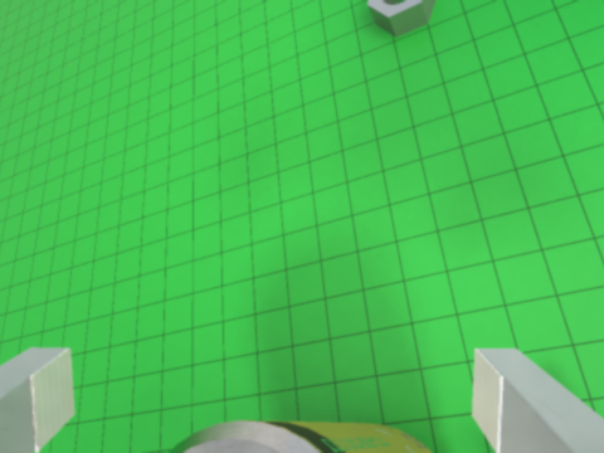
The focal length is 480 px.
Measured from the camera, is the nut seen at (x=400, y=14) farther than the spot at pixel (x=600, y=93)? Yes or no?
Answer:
yes
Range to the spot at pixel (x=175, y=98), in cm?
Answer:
34.7
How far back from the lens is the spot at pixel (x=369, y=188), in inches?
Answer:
9.9
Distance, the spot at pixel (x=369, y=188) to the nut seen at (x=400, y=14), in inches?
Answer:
3.9
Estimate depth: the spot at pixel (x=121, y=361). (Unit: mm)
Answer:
283
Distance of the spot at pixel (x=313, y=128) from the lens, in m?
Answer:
0.282
